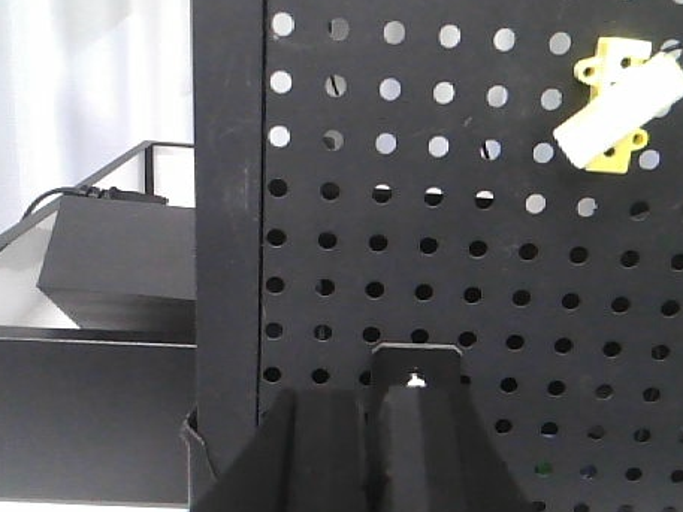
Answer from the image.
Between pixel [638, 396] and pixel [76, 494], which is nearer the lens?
pixel [638, 396]
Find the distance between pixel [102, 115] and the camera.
952mm
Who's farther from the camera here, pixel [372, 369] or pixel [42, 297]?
pixel [42, 297]
